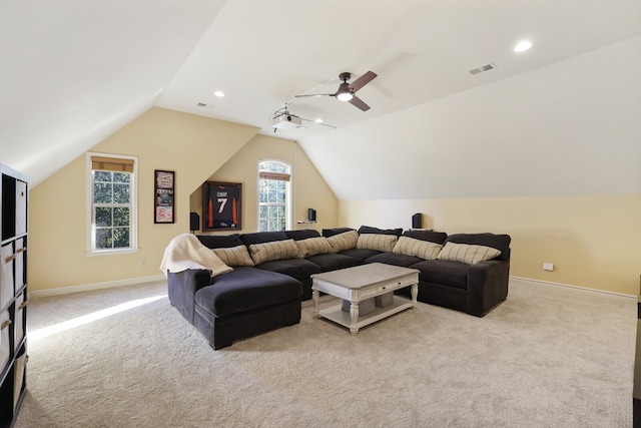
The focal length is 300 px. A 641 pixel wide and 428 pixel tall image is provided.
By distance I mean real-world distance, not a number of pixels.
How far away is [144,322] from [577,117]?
19.2 feet

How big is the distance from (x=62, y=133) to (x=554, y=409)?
15.0 ft

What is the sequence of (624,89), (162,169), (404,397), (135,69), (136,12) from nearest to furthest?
1. (136,12)
2. (404,397)
3. (135,69)
4. (624,89)
5. (162,169)

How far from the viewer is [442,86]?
160 inches

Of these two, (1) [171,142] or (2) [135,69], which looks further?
(1) [171,142]

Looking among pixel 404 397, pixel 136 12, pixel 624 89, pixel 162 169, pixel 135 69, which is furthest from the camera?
pixel 162 169

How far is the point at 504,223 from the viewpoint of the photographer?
5418 mm

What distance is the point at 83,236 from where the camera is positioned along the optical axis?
4555 mm

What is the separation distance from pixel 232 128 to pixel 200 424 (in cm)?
501

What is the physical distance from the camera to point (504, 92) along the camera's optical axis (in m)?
3.96

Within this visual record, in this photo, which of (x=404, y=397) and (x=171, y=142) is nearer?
(x=404, y=397)

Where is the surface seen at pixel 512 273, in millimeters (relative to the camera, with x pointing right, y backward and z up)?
(3425, -5301, -1055)

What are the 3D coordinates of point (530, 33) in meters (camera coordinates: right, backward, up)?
(2.01, -2.84, 1.72)

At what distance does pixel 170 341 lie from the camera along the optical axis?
9.55ft

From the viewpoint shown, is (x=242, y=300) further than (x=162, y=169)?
No

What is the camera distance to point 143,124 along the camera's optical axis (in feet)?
16.1

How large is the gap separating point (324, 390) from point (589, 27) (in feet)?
12.8

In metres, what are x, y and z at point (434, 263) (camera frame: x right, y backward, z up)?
(1.61, -4.20, -0.69)

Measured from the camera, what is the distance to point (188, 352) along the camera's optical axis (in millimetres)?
2699

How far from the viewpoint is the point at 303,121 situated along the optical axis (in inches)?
229

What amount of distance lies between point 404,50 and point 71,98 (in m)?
3.03

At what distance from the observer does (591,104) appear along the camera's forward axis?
11.8 ft

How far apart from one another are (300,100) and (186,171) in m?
2.44
